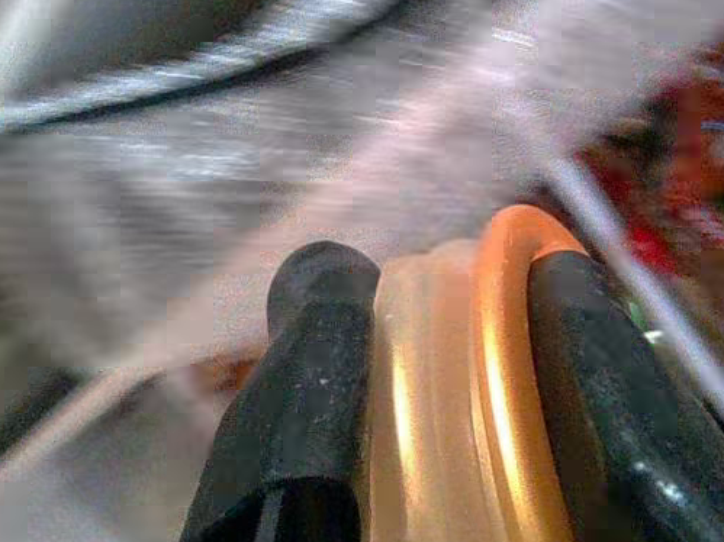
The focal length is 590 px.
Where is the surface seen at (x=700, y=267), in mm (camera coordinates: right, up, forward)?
(197, 2, 328)

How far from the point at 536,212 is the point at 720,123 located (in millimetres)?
287

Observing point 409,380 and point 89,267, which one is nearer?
point 409,380

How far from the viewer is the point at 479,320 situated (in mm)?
75

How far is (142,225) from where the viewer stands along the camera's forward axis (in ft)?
0.76

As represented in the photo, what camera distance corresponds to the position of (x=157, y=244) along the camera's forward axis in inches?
9.30

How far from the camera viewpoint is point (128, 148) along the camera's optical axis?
0.683ft

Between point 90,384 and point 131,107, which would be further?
point 90,384

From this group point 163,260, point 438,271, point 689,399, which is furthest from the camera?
point 163,260

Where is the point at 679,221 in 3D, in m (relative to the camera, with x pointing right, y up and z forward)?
(0.185, 0.029, 0.327)

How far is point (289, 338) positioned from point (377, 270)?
2.6 centimetres

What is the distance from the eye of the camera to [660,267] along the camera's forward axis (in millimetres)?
337

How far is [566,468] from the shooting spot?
0.207 ft

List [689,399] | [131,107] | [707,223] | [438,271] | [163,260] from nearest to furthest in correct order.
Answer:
[689,399] → [438,271] → [131,107] → [163,260] → [707,223]

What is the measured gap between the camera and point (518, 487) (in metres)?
0.06

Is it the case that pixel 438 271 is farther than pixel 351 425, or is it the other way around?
pixel 438 271

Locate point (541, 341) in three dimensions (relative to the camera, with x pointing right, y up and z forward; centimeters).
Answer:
(2.2, -0.9, 7.2)

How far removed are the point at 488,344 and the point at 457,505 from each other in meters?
0.02

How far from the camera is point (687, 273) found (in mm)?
332

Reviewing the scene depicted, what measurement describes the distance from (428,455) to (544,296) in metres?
0.03

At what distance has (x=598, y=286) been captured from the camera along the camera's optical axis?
0.08m

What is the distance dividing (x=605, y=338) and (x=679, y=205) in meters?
0.31
